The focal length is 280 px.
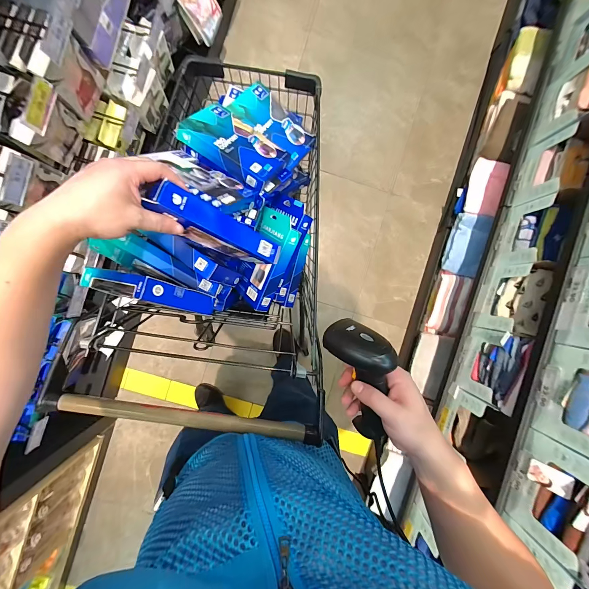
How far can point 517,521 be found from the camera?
1.944 feet

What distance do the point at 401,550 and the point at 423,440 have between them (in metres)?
0.113

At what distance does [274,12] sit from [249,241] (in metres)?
1.307

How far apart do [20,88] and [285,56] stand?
39.46 inches

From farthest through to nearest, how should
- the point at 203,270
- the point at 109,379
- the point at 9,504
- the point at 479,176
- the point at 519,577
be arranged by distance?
1. the point at 109,379
2. the point at 479,176
3. the point at 9,504
4. the point at 203,270
5. the point at 519,577

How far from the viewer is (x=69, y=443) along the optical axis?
3.090 ft

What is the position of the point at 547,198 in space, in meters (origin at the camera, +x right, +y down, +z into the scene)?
(0.665, -0.252, 0.732)

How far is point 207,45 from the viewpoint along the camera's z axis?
3.293 ft

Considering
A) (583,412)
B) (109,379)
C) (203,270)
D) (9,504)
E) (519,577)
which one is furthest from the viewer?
(109,379)

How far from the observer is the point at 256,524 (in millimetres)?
269

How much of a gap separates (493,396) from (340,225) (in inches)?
32.49

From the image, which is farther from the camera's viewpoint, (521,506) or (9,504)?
(9,504)

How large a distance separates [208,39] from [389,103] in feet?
2.543

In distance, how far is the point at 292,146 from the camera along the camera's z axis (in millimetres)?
646

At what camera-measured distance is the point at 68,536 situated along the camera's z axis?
1074 millimetres

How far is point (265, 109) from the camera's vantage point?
625mm

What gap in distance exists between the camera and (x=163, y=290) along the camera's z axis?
40.9 cm

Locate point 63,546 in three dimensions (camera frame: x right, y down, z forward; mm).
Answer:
(-875, 955, 1054)

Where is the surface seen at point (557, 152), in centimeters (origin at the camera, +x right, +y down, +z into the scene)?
(72.0, -39.0, 76.3)

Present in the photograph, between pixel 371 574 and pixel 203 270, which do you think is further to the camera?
pixel 203 270

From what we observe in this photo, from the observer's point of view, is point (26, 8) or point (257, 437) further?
point (26, 8)

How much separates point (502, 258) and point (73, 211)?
1001mm

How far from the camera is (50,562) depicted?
1.003m
